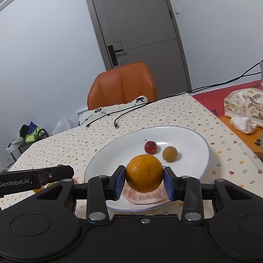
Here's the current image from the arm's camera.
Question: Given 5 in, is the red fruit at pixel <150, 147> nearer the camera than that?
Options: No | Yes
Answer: No

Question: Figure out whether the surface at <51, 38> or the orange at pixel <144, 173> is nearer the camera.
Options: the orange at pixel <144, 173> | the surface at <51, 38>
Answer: the orange at pixel <144, 173>

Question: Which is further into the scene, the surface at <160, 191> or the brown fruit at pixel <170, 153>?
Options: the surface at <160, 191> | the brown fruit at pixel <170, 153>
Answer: the brown fruit at pixel <170, 153>

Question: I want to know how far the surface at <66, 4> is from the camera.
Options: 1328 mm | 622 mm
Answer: 1328 mm

